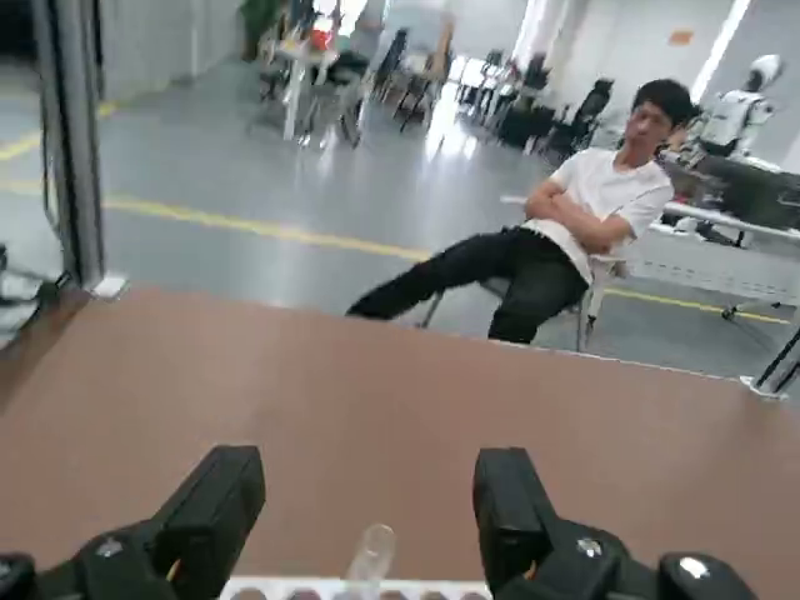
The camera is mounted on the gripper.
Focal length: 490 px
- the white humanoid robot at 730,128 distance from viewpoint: 3.33 m
